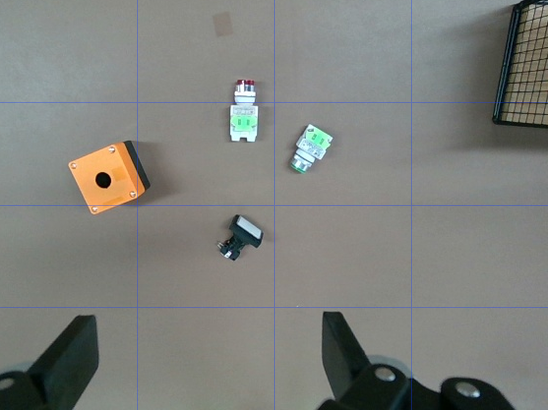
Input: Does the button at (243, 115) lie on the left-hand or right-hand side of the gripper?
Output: Right.
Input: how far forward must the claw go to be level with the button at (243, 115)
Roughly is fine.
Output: ~362 mm.
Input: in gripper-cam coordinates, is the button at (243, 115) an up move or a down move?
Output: Up.
